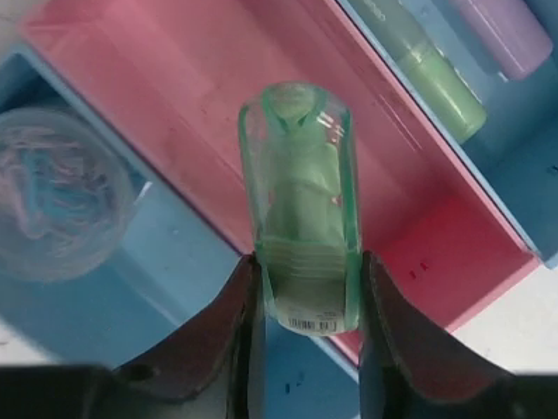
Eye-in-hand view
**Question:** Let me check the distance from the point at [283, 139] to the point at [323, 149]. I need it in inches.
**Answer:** ~0.3 in

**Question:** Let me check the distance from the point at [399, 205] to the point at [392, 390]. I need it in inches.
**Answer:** ~7.4 in

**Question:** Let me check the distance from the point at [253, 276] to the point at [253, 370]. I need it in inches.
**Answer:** ~1.1 in

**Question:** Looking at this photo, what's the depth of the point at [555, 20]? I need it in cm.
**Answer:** ~20.8 cm

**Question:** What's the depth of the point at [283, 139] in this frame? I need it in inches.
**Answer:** ~4.5 in

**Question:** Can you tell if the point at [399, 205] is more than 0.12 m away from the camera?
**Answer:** Yep

